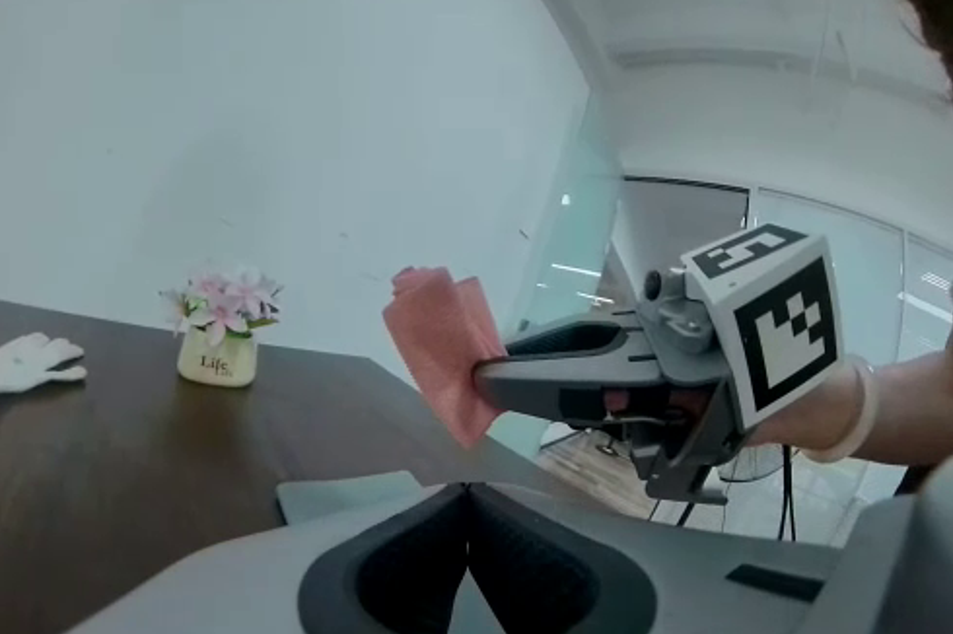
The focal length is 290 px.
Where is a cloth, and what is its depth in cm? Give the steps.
Pixel: (446, 349)
Endpoints: (417, 269), (487, 427)
Span in the image = √((487 − 417)² + (427 − 269)²) = 173 px
Physical span ≈ 10.2 cm
Depth = focal length × physical span ÷ span in the image = 290 × 10.2 ÷ 173 = 17.1 cm
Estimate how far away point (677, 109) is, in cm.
183.1
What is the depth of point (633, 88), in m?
2.046
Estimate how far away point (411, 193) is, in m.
0.869
